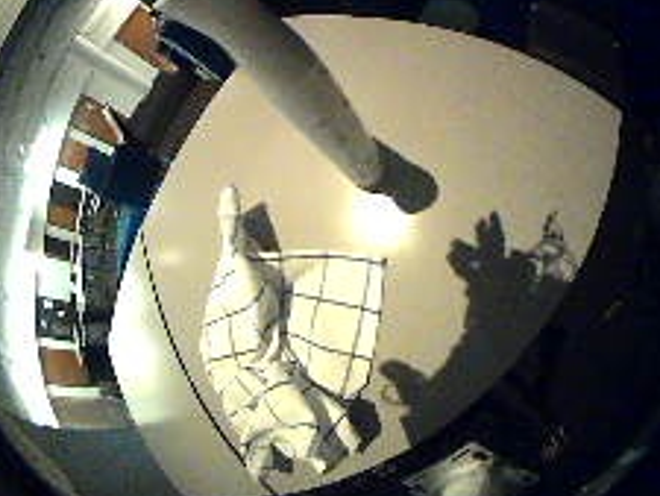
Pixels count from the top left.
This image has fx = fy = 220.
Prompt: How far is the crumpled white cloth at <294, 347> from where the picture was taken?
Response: 29 cm.

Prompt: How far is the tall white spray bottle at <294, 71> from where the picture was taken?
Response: 11 cm.

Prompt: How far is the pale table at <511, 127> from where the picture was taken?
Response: 18 cm.

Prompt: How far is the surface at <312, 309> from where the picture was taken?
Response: 28 cm.

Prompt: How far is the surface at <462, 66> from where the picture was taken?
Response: 21 cm.

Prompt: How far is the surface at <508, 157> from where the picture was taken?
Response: 19 cm.

